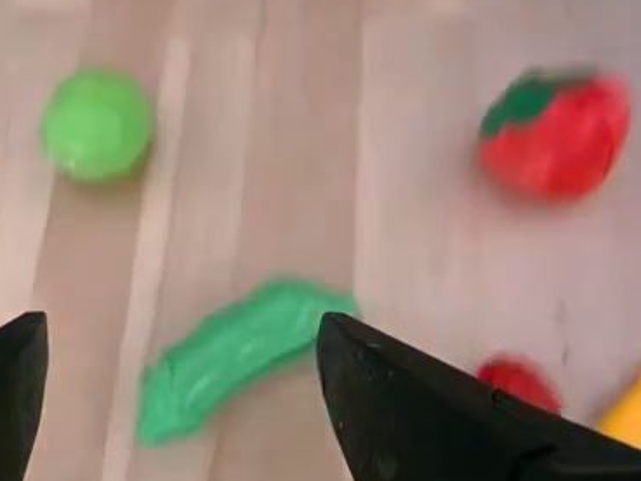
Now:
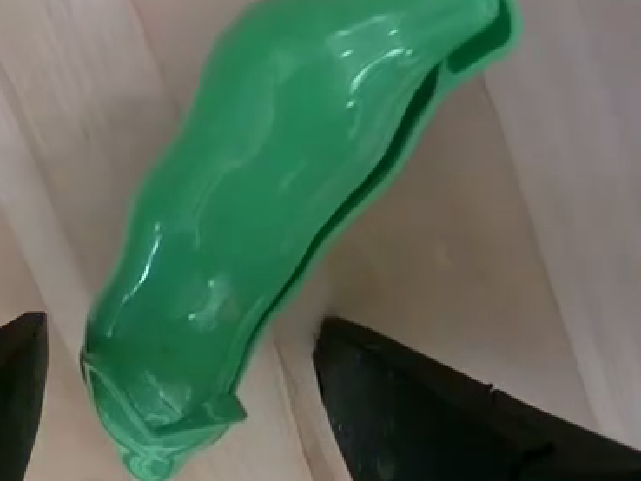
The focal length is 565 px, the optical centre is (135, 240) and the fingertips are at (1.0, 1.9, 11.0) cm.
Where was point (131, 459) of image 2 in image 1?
[146, 424]
